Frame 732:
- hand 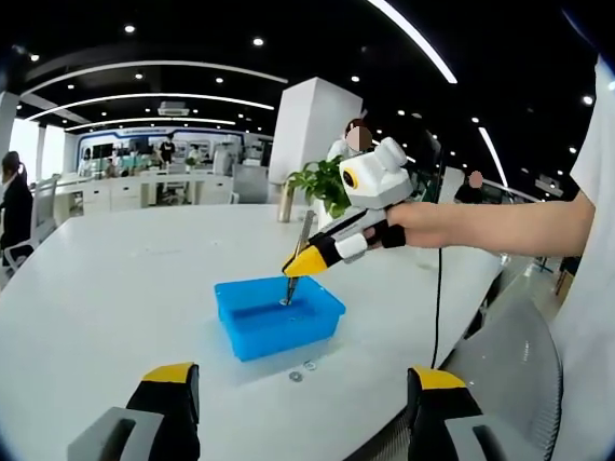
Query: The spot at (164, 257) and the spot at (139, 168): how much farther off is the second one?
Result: The gap is 3325mm.
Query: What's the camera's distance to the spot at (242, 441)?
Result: The spot at (242, 441) sits about 139mm away.
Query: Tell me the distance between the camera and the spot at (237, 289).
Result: About 334mm.
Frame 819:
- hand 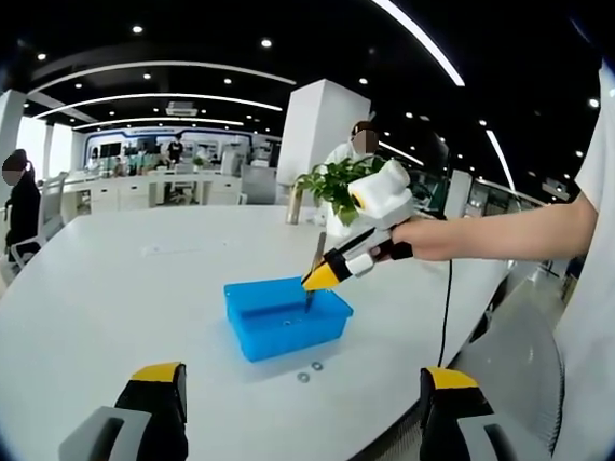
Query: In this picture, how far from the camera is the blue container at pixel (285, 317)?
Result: That's 352mm.
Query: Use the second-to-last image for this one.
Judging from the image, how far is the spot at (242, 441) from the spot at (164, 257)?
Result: That's roughly 467mm.
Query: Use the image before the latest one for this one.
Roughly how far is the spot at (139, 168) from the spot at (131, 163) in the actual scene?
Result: It's about 260mm.
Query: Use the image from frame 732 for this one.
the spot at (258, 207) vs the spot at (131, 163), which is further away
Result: The more distant is the spot at (131, 163).
